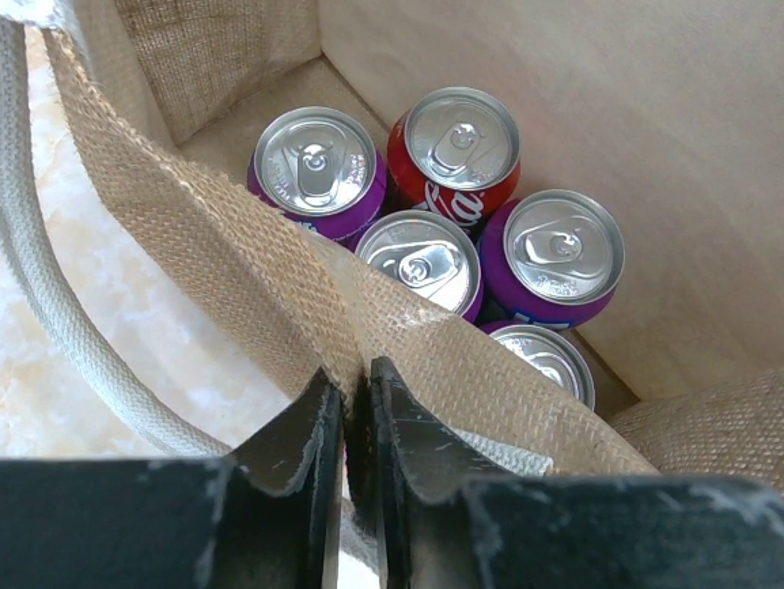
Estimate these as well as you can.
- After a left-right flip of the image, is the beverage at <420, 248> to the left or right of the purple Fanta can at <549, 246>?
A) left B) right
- B
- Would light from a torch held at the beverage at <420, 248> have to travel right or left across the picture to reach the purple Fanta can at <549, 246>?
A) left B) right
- B
